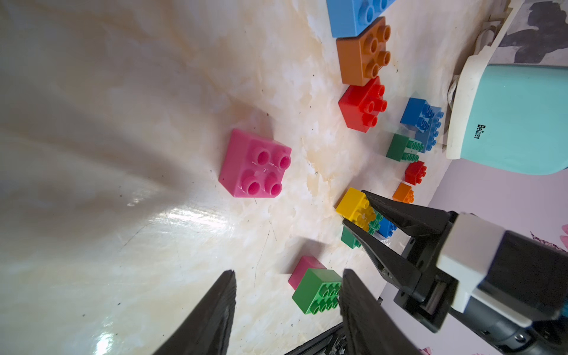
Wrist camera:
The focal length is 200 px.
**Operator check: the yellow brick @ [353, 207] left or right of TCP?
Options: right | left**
right

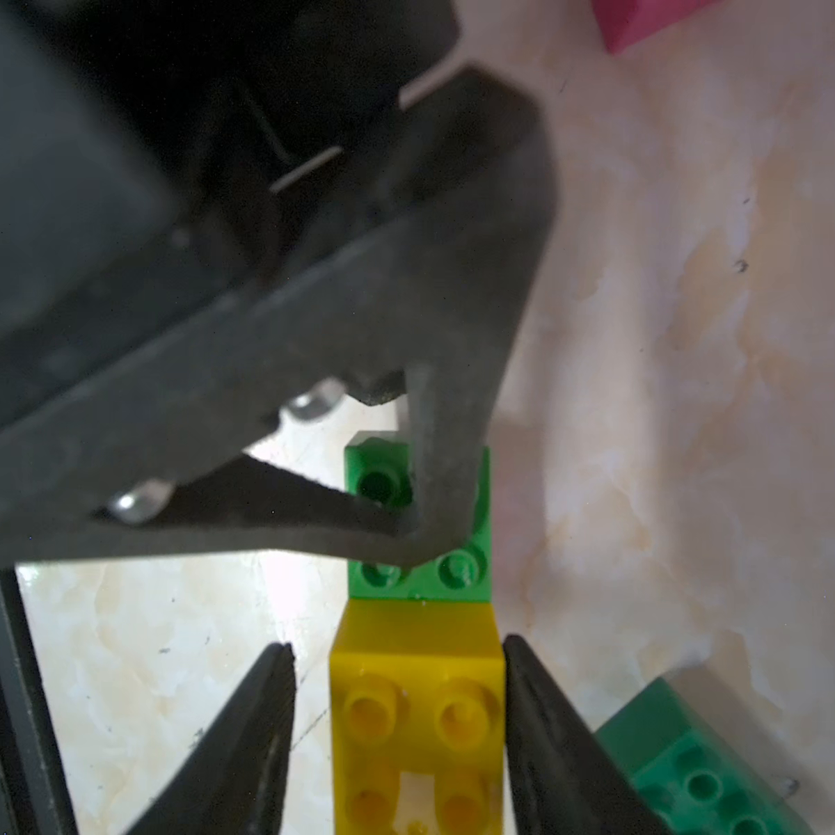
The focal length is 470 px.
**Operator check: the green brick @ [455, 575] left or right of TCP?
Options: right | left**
right

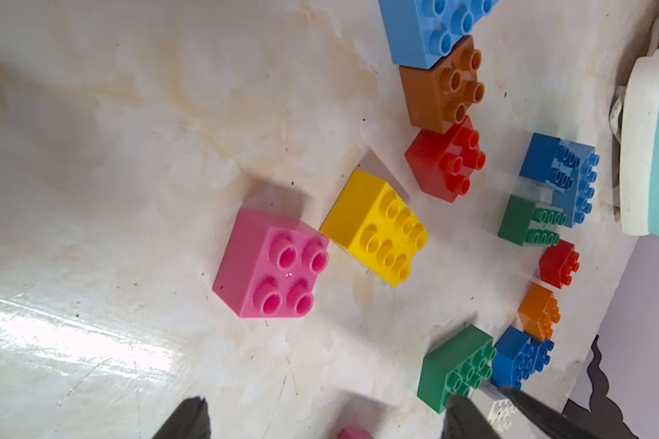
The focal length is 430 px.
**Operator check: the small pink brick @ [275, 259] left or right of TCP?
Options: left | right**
left

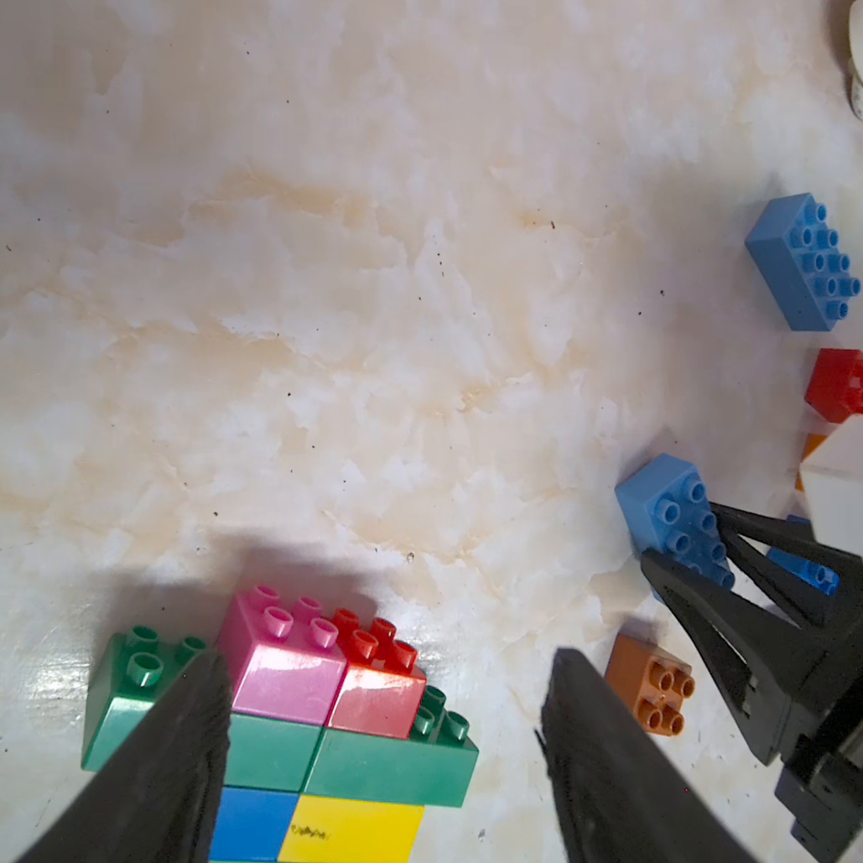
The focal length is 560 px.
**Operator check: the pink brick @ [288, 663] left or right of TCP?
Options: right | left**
left

